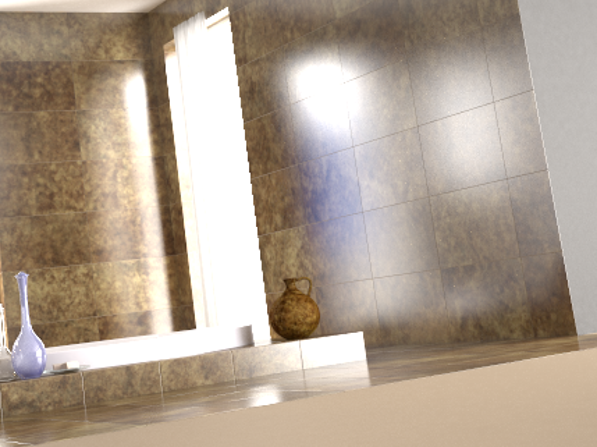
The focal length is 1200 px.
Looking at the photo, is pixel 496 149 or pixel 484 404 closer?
pixel 484 404

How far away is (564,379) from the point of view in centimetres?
332

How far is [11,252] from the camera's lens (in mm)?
7977

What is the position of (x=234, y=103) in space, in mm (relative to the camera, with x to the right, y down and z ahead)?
(-457, -855, 8547)

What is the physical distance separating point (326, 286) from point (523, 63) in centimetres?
206

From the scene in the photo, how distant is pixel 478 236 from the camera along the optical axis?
5.79 m

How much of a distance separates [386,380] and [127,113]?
4.92m

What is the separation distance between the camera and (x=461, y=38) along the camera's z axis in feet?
18.9

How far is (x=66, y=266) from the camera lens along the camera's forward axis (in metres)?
8.16

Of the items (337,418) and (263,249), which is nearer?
(337,418)

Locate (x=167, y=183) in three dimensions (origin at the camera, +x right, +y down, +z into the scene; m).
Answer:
(-0.94, -0.29, 8.62)

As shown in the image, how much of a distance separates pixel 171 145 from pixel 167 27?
33.2 inches

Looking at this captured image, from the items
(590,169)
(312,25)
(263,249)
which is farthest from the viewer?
(263,249)

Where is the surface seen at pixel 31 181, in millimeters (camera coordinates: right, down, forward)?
(-1812, -282, 8100)

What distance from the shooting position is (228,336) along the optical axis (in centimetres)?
543

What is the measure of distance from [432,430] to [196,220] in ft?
18.8

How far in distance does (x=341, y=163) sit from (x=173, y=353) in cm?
195

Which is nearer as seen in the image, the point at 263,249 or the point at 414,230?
the point at 414,230

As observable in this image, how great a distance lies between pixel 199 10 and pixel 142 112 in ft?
3.22

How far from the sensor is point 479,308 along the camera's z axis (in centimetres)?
584

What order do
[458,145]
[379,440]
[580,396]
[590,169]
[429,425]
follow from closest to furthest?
[379,440] < [429,425] < [580,396] < [590,169] < [458,145]

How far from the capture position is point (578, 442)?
6.94ft

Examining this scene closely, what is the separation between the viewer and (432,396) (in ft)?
10.8
